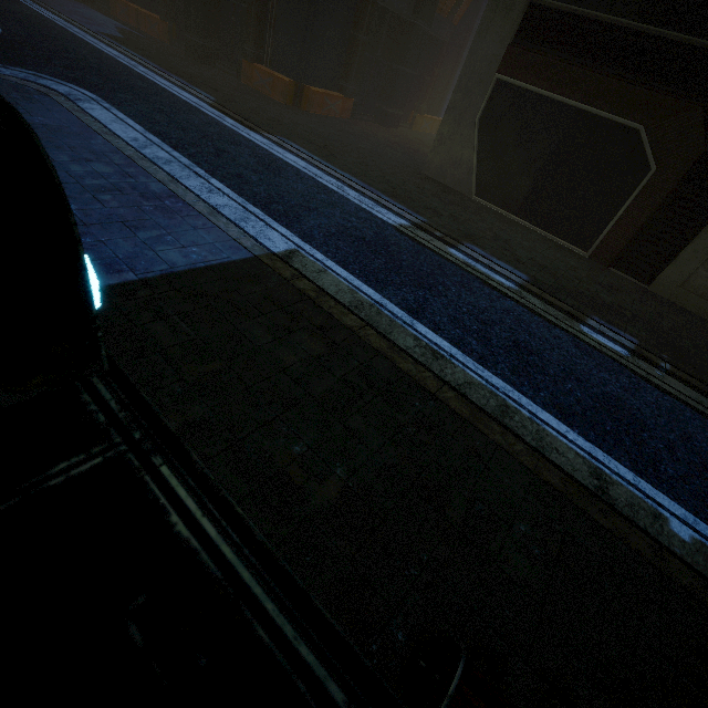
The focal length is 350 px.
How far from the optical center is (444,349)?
4.82 meters

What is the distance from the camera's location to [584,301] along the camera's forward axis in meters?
7.75

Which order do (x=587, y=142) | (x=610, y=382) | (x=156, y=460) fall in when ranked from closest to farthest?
1. (x=156, y=460)
2. (x=610, y=382)
3. (x=587, y=142)

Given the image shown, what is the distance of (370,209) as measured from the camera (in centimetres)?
825

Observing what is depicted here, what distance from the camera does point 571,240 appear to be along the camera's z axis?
35.7ft

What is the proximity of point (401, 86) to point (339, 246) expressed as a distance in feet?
54.0

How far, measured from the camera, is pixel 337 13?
1409 cm

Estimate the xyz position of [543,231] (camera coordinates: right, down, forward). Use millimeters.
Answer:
(6004, -3869, 11203)

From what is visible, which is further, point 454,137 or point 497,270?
point 454,137

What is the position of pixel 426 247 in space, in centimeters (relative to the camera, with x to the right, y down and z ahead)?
(154, -226, 751)

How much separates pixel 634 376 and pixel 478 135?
30.5 feet

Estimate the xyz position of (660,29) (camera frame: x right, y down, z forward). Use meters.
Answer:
(7.17, -7.59, 8.27)

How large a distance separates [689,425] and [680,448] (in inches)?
32.4

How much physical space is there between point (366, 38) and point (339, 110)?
2842mm

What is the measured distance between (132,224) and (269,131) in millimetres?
7809

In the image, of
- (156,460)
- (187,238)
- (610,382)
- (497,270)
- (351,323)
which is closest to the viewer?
(156,460)

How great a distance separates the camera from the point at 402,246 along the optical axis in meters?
7.15

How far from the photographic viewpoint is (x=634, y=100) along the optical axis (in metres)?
8.95

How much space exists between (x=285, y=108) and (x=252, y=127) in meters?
4.89

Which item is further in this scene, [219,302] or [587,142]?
[587,142]

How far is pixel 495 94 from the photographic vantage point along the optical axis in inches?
424

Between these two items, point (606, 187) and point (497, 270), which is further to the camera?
point (606, 187)

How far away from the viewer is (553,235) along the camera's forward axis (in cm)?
1111
